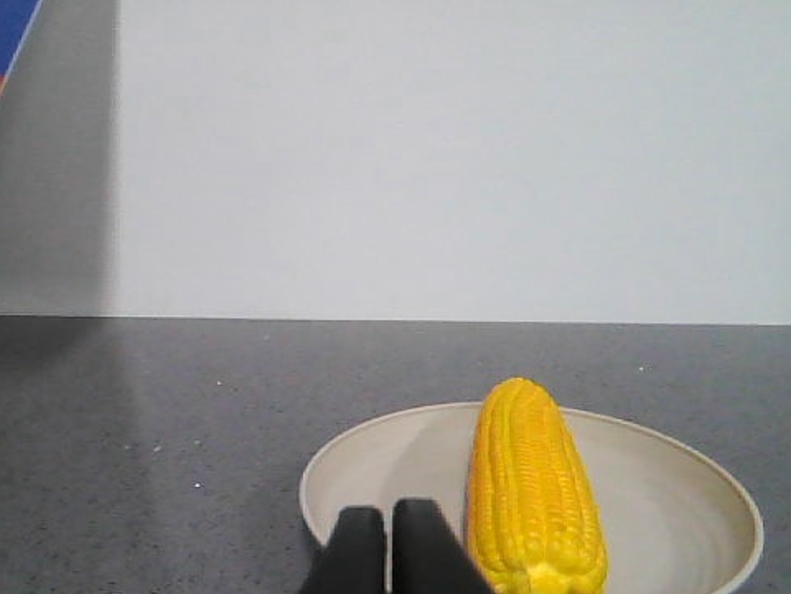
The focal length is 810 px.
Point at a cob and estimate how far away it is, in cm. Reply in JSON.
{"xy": [531, 527], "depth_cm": 32.5}
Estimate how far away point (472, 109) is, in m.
0.652
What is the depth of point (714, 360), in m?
0.614
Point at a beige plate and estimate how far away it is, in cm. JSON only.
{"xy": [683, 525], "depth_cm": 37.3}
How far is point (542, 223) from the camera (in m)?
0.683
